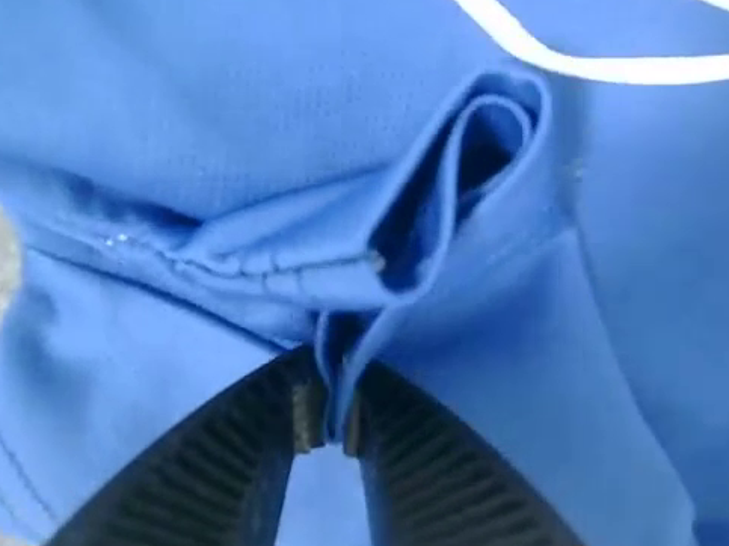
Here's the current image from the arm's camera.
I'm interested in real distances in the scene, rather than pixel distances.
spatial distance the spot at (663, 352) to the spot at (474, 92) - 6.6 cm
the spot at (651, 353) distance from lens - 13.8 cm
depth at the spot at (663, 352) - 13.8 cm
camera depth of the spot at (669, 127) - 11.8 cm
